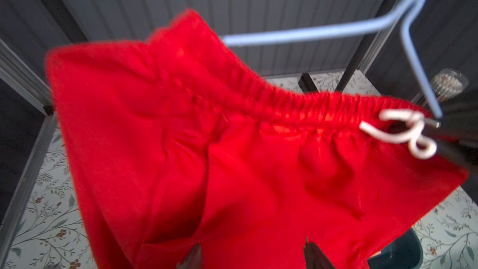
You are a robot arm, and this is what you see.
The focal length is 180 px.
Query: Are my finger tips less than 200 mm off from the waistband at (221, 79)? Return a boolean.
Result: true
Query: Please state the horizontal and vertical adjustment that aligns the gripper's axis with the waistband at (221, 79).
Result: 22 mm to the left and 75 mm up
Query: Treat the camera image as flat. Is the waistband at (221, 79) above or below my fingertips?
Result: above
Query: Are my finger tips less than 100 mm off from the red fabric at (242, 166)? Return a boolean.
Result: true
